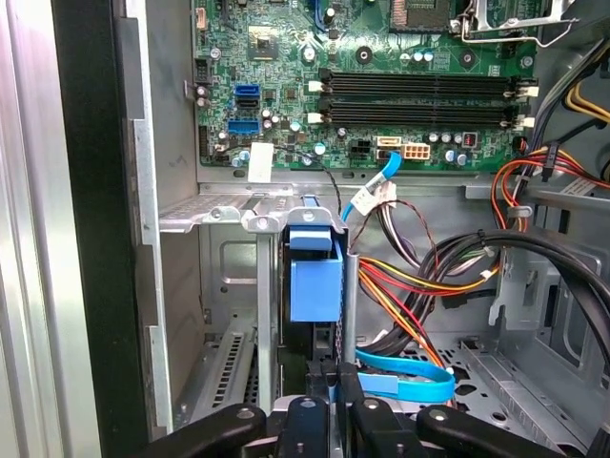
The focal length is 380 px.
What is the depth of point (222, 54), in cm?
26.2
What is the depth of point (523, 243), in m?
0.239
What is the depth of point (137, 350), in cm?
13.9
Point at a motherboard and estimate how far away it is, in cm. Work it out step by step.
Location: (344, 83)
Opposite edges: (195, 85), (535, 85)
Size in the image = 535 - 195 = 340 px
Physical size ≈ 23.6 cm
Depth = focal length × physical size / size in the image = 380 × 23.6 / 340 = 26.4 cm
